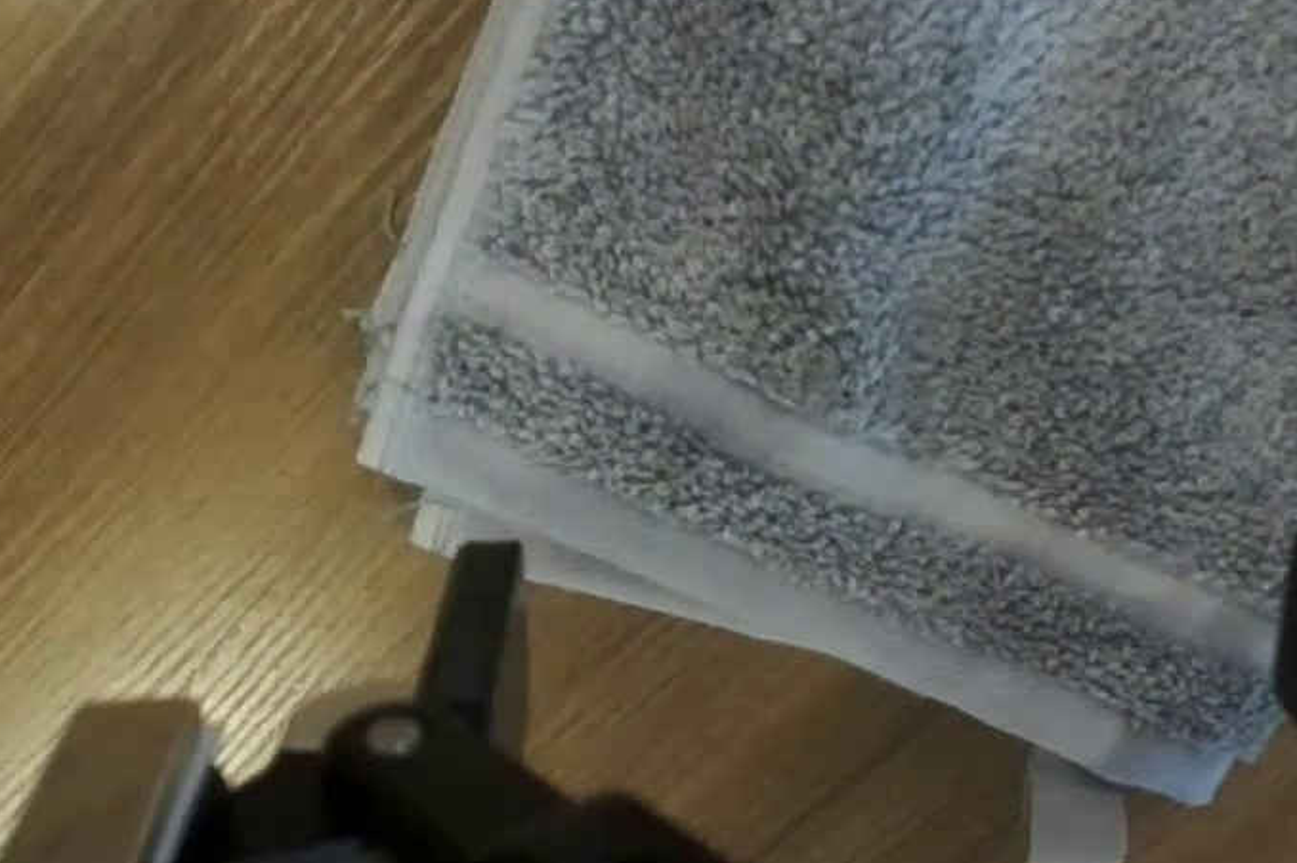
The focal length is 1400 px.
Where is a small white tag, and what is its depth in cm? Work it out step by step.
Pixel: (1074, 816)
Opposite edges: (1024, 811), (1126, 811)
Span in pixels = 1126 - 1024 = 102 px
True span ≈ 1.9 cm
Distance from the camera = focal length · true span / span in pixels = 1400 · 1.9 / 102 = 26.1 cm
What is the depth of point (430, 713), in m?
0.117
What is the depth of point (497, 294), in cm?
22.6
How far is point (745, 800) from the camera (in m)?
0.281
